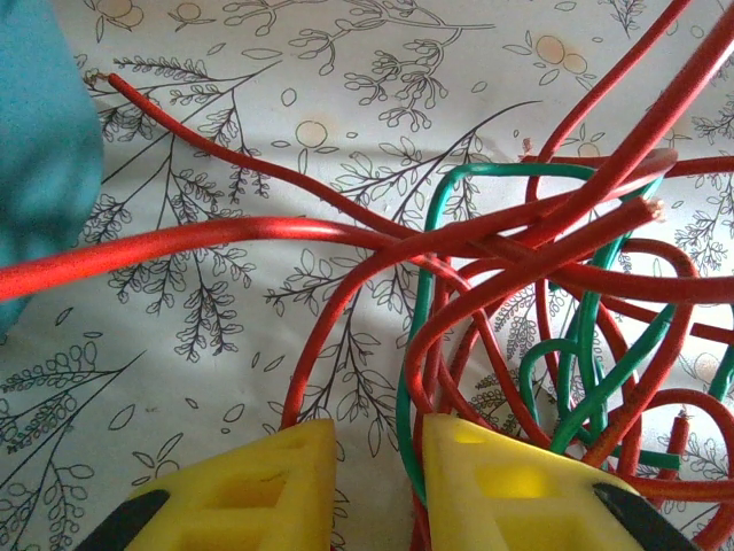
### I'm wondering how far the spot at (56, 69) is from the spot at (283, 292). In centimetres, please. Roughly is fine.
about 6 centimetres

### Guess how far the spot at (617, 371) is from the lens. In centimetres, please. Roughly is fine.
about 9 centimetres

### How far off is the spot at (25, 442) from whoever took this picture? In centimetres, please. Roughly is fine.
about 9 centimetres

### Which of the two, the spot at (648, 82) or the spot at (84, 344), is further from the camera?
the spot at (648, 82)

### Can you tell how far the spot at (283, 292) is from the camera? In centimetres, please. Roughly is fine.
about 11 centimetres

### Camera distance of the spot at (162, 191)? In centimetres, please. Roughly is fine.
about 11 centimetres

### please estimate depth for the spot at (56, 69)
In centimetres, please. Roughly is fine.
about 8 centimetres

### Determine the distance from the spot at (25, 442) to the spot at (617, 371). In centimetres, please. Roughly is fine.
about 12 centimetres

